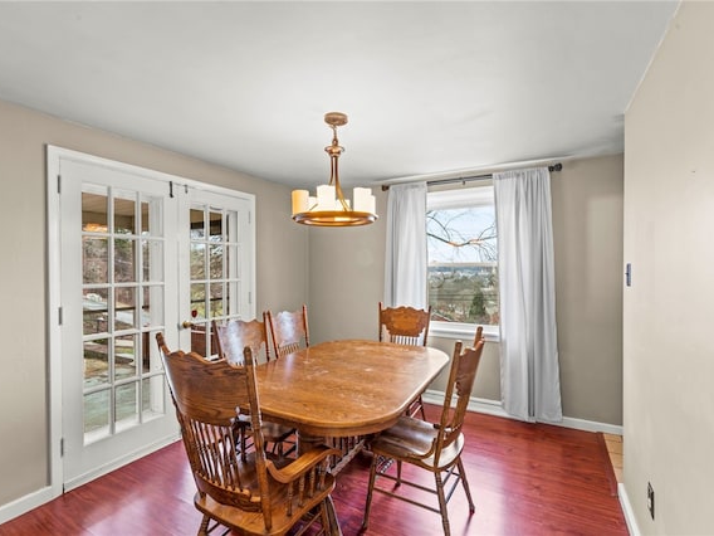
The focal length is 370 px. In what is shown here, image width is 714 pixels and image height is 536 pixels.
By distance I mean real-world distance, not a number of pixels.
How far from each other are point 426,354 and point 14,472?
2551 mm

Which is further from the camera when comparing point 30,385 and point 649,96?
point 30,385

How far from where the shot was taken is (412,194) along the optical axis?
3.78 metres

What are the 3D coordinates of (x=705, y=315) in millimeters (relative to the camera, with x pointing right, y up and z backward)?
(1066, -144, -1109)

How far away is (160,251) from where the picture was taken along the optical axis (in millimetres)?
2915

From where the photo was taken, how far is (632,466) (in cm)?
194

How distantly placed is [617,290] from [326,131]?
263 centimetres

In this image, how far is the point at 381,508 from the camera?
2.11 meters

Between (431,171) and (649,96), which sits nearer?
(649,96)

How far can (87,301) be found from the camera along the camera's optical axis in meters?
2.48

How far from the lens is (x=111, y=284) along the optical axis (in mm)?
2582

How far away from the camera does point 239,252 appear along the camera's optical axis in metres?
3.62

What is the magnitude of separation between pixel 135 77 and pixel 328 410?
6.06 feet

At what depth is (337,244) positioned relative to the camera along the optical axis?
4.35m

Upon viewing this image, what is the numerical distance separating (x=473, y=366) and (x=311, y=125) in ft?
5.80

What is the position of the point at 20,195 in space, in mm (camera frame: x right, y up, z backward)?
(-1926, 415, -2152)

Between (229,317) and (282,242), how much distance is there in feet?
3.48

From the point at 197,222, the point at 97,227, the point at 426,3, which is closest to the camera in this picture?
the point at 426,3

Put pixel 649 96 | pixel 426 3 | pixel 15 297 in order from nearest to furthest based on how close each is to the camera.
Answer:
pixel 426 3, pixel 649 96, pixel 15 297

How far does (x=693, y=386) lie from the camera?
3.89 ft

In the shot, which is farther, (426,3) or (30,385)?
(30,385)

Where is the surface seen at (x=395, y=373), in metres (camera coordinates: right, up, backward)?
(0.23, -0.62, -2.19)

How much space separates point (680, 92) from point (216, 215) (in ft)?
10.6
